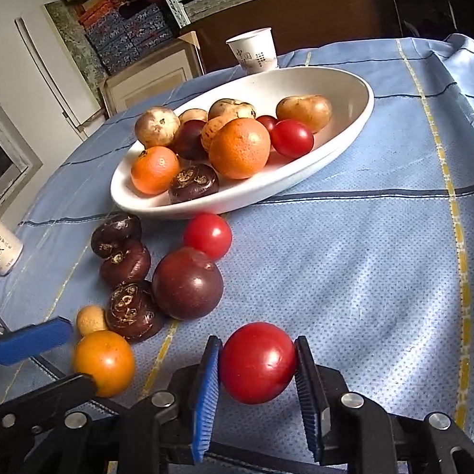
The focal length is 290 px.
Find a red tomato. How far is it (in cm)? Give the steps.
Pixel: (258, 357)
Endpoints: (225, 342), (288, 384)
Size in pixels = √((288 - 225)² + (384 - 342)²) = 76 px
Physical size ≈ 2.9 cm
Depth = focal length × physical size / size in pixels = 290 × 2.9 / 76 = 11.1 cm
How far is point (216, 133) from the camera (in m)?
0.20
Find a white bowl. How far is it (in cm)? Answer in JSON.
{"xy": [351, 97], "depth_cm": 22.6}
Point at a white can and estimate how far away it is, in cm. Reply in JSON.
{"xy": [6, 241], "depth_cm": 32.0}
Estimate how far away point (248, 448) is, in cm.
11.1
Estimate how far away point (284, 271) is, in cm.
16.6
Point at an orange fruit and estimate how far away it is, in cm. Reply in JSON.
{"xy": [239, 151], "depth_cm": 18.7}
